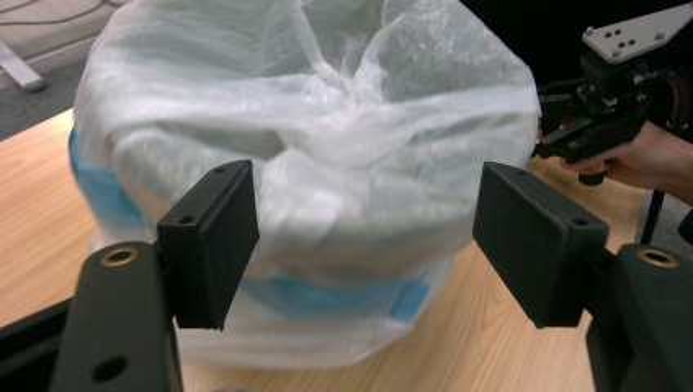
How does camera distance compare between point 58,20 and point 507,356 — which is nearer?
point 507,356

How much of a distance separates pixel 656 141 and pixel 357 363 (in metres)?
0.341

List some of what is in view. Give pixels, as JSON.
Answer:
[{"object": "bag", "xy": [311, 155]}]

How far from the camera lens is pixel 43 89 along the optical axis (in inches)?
51.03

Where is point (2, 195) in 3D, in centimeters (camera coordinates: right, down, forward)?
(-32.9, -0.1, 33.7)

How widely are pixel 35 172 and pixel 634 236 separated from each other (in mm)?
637

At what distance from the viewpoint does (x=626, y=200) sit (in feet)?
1.358

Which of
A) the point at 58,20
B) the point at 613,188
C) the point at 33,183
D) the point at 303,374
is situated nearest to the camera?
the point at 303,374

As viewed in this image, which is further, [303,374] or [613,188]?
[613,188]

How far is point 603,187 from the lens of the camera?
423 mm

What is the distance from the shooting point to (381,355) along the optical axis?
0.942 ft

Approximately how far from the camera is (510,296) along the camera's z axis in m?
0.330

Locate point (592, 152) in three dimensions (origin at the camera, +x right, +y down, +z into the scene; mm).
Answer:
(228, -40, 327)

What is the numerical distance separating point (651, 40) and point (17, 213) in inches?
22.47

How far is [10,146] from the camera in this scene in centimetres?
37.3

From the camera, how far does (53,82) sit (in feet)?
4.346

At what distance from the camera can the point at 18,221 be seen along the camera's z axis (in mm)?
323

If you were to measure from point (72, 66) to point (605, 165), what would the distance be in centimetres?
176.6
